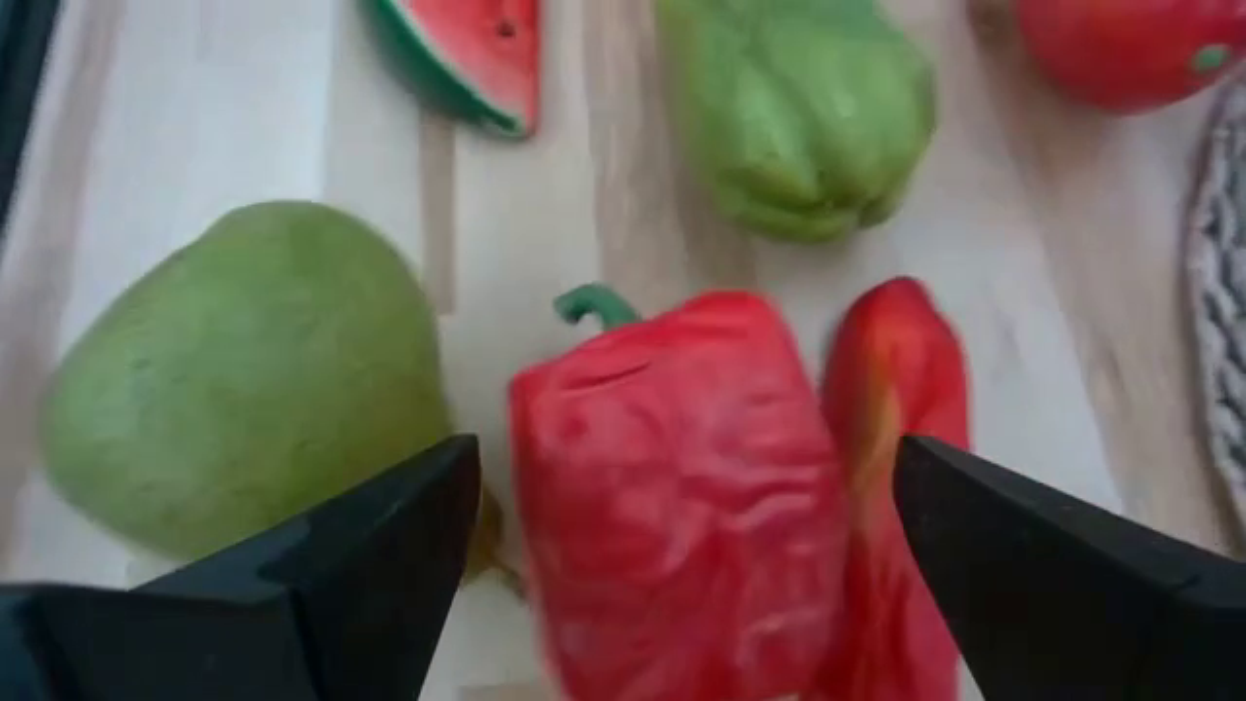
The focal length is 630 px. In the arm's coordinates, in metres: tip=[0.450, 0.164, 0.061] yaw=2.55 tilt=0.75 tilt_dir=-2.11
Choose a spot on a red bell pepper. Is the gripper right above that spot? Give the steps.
Red bell pepper: at (682, 487)
Spot straight below the gripper: (688, 460)
Gap right in the image ≈ -0.001 m
Gap up in the image ≈ -0.006 m
Image right, in the arm's axes = (cos(yaw), sin(yaw)) = (cos(2.55), sin(2.55)) = (-0.830, 0.558)
Image up, in the arm's axes = (-sin(yaw), cos(yaw)) = (-0.558, -0.830)
Move = gap right * image right + gap up * image up = -0.001 * (-0.830, 0.558) + (-0.006) * (-0.558, -0.830) = (0.004, 0.004) m
Target = tip + move = (0.450, 0.164) + (0.004, 0.004) = (0.454, 0.168) m
Distance to move = sqrt(0.004^2 + 0.004^2) = 0.006 m
Lined up (within 0.02 m)? 0.006 < 0.02, so yes
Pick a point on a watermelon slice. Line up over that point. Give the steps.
Watermelon slice: at (464, 41)
Spot straight below the gripper: (688, 460)
Gap right in the image ≈ -0.064 m
Gap up in the image ≈ 0.140 m
Image right, in the arm's axes = (cos(yaw), sin(yaw)) = (cos(2.55), sin(2.55)) = (-0.830, 0.558)
Image up, in the arm's axes = (-sin(yaw), cos(yaw)) = (-0.558, -0.830)
Move = gap right * image right + gap up * image up = -0.064 * (-0.830, 0.558) + 0.140 * (-0.558, -0.830) = (-0.025, -0.152) m
Target = tip + move = (0.450, 0.164) + (-0.025, -0.152) = (0.425, 0.012) m
Distance to move = sqrt((-0.025)^2 + (-0.152)^2) = 0.154 m
Lined up already (within 0.02 m)? 0.154 >= 0.02, so no
